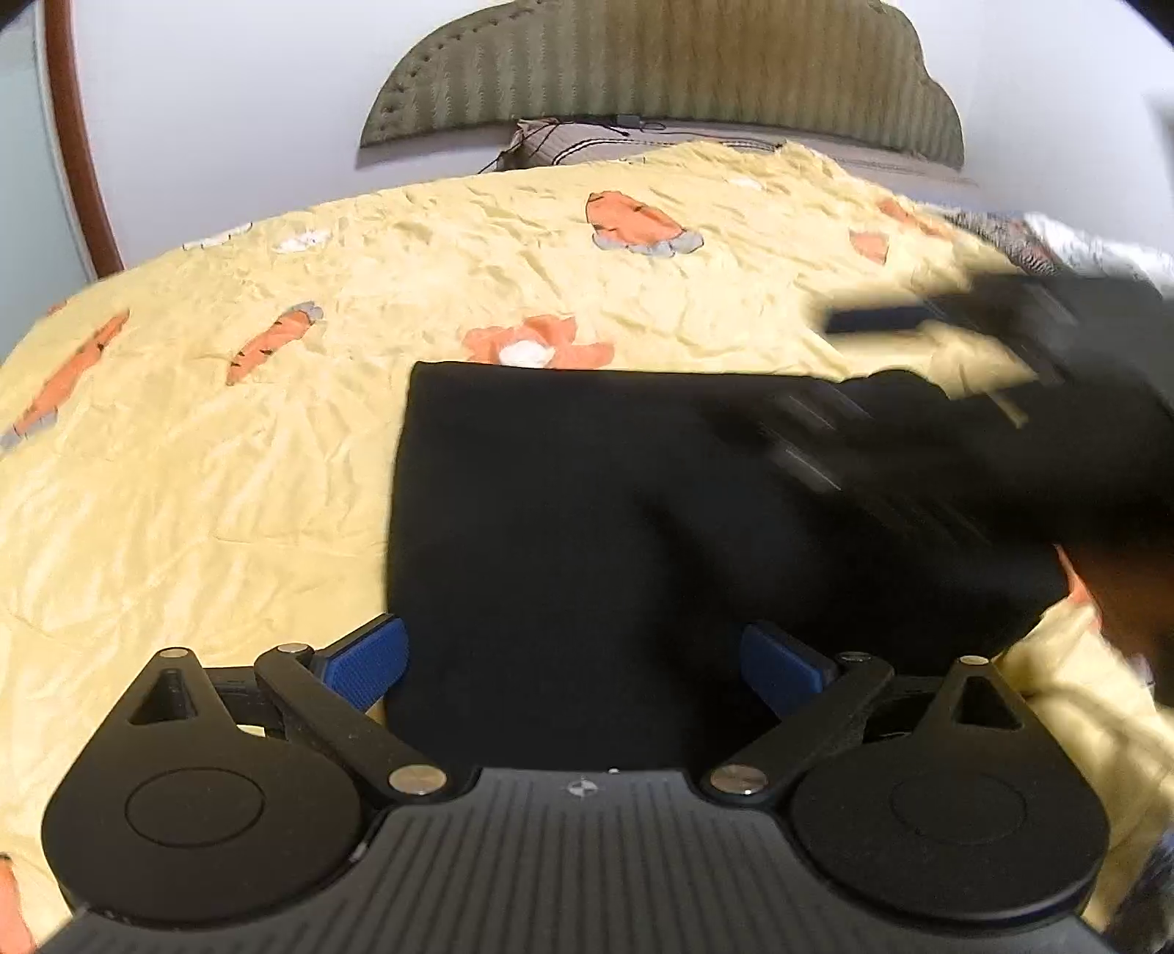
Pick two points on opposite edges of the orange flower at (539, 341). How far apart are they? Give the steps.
Real size ≈ 9.3 cm
Edges: (465, 337), (612, 345)
Size in pixels = √((612 - 465)² + (345 - 337)²) = 147 px
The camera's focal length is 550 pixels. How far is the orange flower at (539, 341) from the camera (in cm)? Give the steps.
Depth = focal length × real size / size in pixels = 550 × 9.3 / 147 = 34.8 cm
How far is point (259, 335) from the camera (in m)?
0.349
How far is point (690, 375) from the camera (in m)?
0.259
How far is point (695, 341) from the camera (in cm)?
33.1
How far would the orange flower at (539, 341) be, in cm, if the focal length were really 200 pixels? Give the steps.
Depth = focal length × real size / size in pixels = 200 × 9.3 / 147 = 12.7 cm
